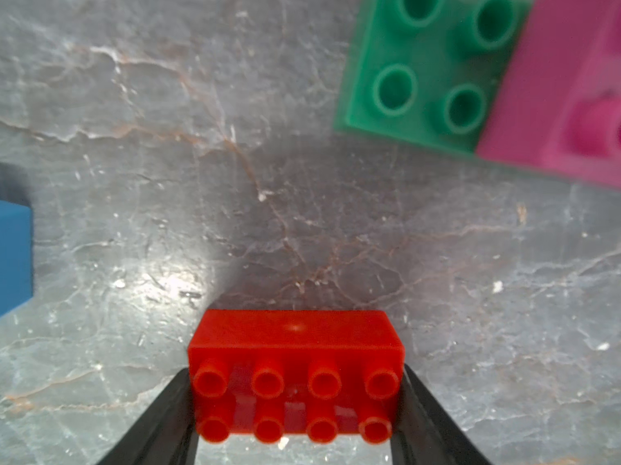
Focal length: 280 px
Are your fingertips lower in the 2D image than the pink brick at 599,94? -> Yes.
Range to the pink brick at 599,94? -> 46 mm.
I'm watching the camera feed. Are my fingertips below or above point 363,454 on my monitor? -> Above.
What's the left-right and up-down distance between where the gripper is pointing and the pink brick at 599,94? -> Right 47 mm; up 87 mm.
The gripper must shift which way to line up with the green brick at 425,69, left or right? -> Right.
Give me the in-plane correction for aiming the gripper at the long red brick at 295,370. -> Left 3 mm; up 18 mm.
